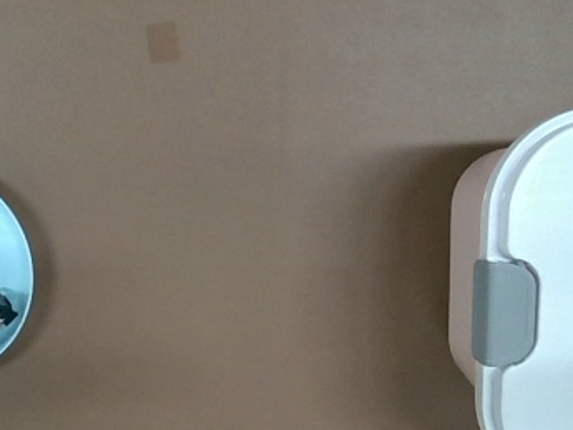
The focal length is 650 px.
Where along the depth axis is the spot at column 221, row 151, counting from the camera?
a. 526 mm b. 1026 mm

a

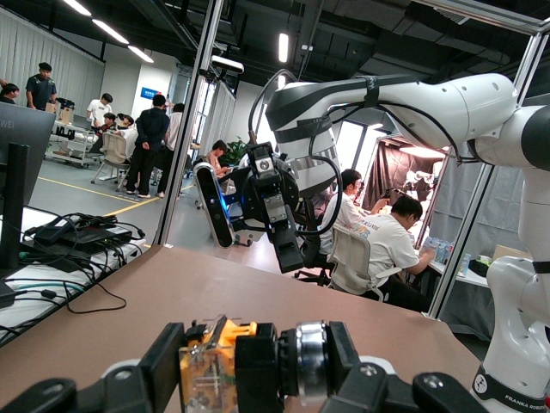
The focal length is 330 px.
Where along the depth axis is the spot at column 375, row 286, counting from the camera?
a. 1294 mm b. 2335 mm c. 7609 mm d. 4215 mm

b

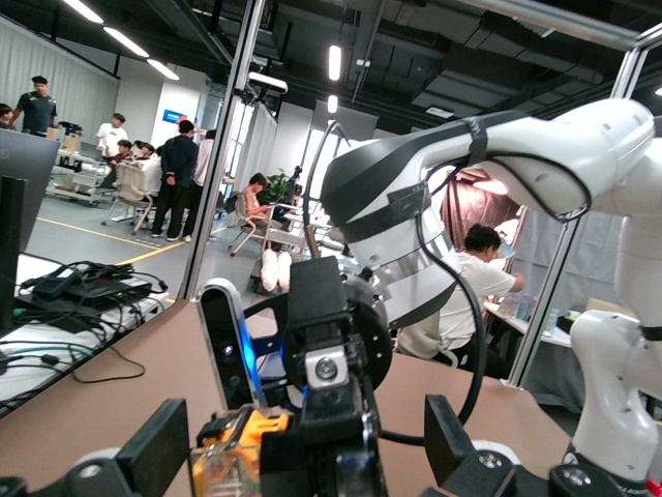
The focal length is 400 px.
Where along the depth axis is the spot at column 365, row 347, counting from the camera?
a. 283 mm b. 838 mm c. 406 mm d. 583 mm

a

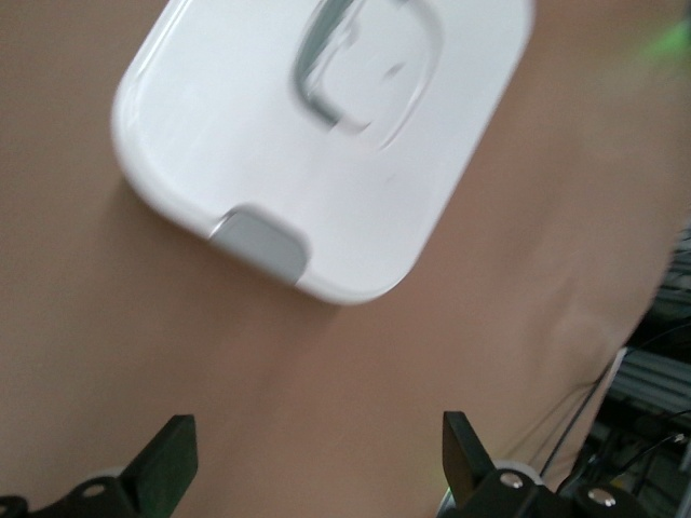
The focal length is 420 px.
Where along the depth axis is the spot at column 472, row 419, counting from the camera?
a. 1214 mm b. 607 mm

b

